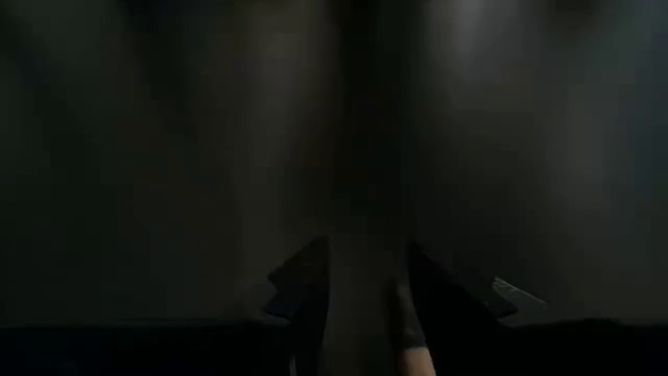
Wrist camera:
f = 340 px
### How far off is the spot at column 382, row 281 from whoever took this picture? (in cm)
About 16.3 cm.

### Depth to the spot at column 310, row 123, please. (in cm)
About 22.6 cm.

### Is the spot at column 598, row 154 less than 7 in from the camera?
No.

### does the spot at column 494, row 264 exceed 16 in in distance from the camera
No.

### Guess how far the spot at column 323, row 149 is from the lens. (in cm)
About 21.2 cm.

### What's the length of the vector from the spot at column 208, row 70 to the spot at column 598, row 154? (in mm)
About 281 mm.

